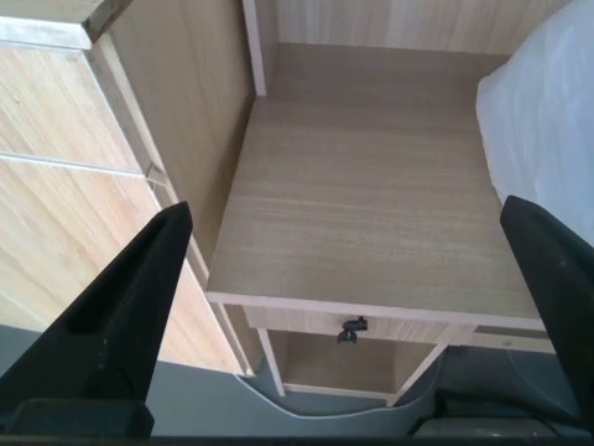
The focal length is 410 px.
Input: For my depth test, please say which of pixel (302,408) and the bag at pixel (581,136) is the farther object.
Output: Pixel (302,408)
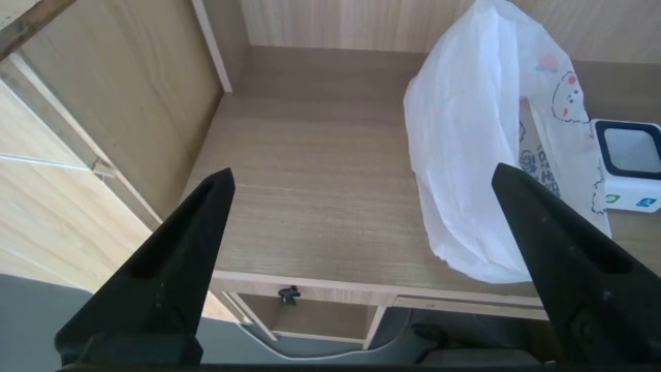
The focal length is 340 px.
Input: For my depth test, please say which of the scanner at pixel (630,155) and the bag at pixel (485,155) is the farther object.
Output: The scanner
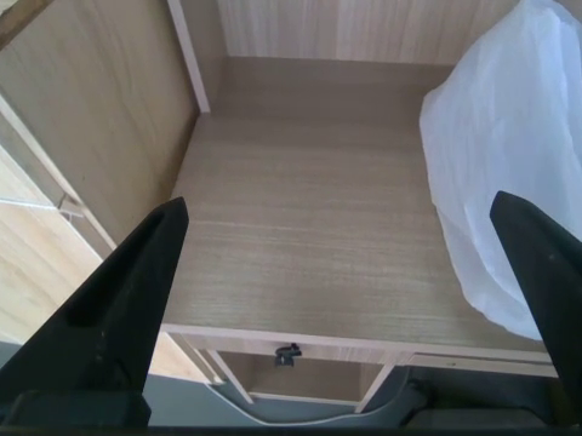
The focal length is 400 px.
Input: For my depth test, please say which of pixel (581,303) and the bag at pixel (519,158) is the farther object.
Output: The bag at pixel (519,158)
